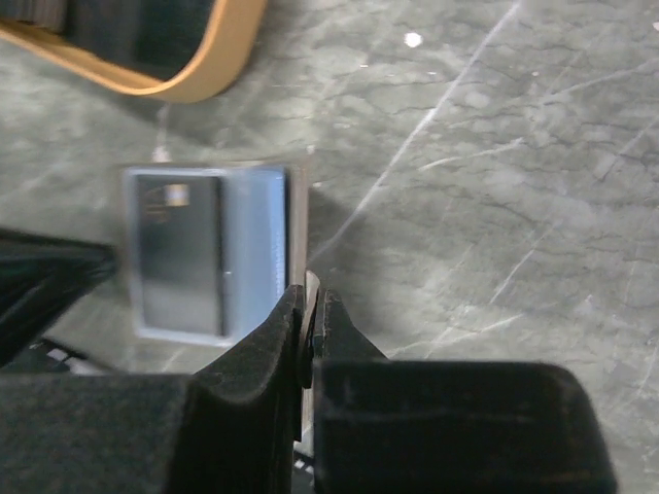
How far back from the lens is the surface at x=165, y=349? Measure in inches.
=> 10.5 in.
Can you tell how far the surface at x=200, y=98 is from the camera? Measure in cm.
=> 21.9 cm.
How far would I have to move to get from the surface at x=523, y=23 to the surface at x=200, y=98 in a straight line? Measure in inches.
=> 6.0 in.
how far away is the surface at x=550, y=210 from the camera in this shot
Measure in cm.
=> 19.8 cm.
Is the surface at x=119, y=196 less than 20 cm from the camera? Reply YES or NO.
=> NO.
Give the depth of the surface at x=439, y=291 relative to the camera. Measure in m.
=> 0.217 m.
